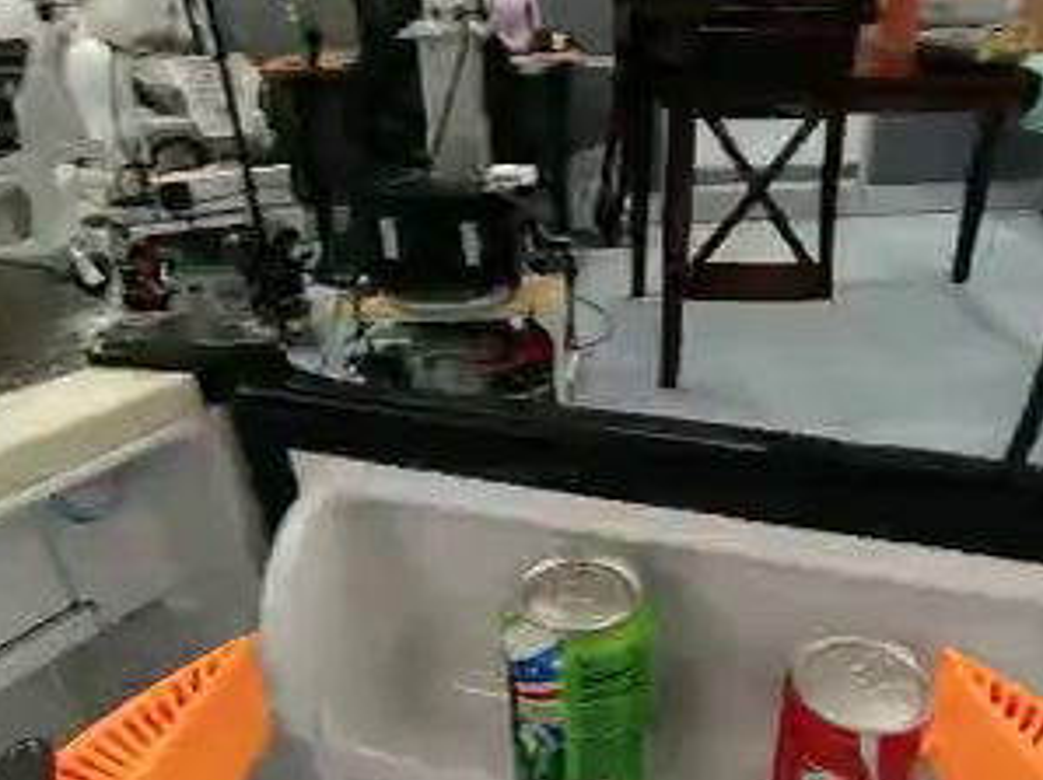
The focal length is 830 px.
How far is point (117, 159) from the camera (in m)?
2.131
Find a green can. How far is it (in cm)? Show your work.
Location: (579, 680)
Edge pixels: (509, 683), (652, 683)
Size in the image = 652 - 509 = 143 px
True size ≈ 5.9 cm
Distance = focal length × true size / size in the image = 830 × 5.9 / 143 = 34.2 cm
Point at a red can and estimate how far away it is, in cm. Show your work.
Location: (852, 760)
Edge pixels: (775, 754), (912, 779)
Size in the image = √((912 - 775)² + (779 - 754)²) = 139 px
True size ≈ 5.0 cm
Distance = focal length × true size / size in the image = 830 × 5.0 / 139 = 29.9 cm
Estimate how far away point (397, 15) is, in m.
2.241
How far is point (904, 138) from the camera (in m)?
3.523
